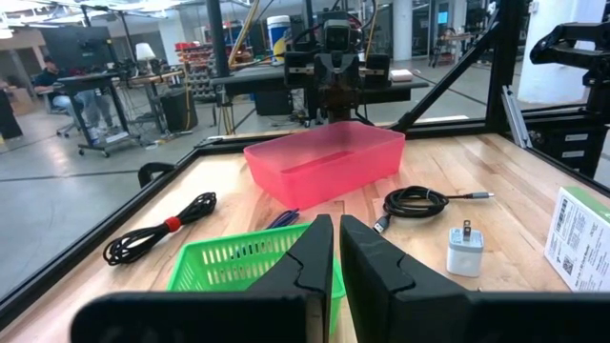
<question>How far should the fingers shift up or down, in the wrist frame, to be in line with the slim green-and-white box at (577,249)?
a) 0.105 m down b) 0.105 m up</question>
<answer>a</answer>
<question>How far must the end effector move forward until its tips are level with the slim green-and-white box?
a) 0.067 m b) 0.145 m</question>
<answer>b</answer>
<question>Horizontally speaking, is the slim green-and-white box right of the tool tip?
a) Yes b) No</question>
<answer>a</answer>
